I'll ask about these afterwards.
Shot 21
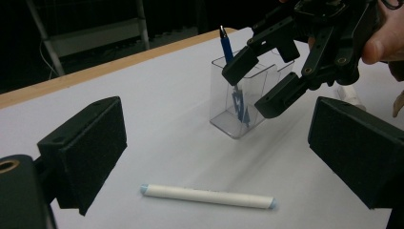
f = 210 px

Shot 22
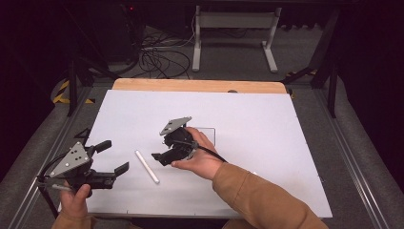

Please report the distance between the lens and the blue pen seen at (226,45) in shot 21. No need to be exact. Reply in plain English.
Estimated at 0.27 metres.
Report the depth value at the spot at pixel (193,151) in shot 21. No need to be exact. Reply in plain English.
Close to 0.29 metres.
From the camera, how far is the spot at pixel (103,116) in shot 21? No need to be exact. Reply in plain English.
It's about 0.08 metres away.
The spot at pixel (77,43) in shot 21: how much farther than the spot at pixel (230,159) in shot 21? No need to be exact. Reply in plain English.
The spot at pixel (77,43) in shot 21 sits 1.24 metres further back.
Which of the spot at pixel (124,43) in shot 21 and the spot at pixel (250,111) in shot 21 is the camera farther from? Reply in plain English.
The spot at pixel (124,43) in shot 21 is the farther one.
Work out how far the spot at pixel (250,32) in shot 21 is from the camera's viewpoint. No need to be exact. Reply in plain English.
Somewhere near 0.68 metres.
